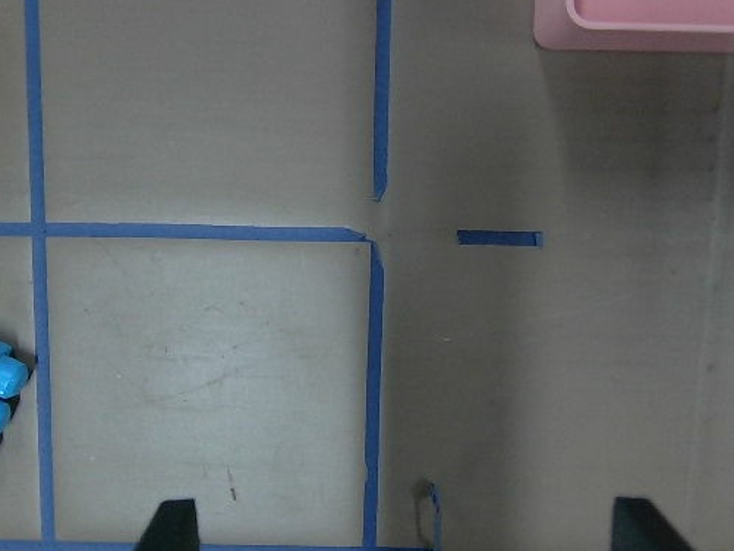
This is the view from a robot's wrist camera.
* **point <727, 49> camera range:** 41.8 centimeters.
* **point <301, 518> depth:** 51.0 centimeters.
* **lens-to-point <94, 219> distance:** 47.7 centimeters.
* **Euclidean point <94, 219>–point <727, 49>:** 43.0 centimeters.
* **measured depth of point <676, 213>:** 48.3 centimeters.
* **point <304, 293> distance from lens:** 48.6 centimeters.
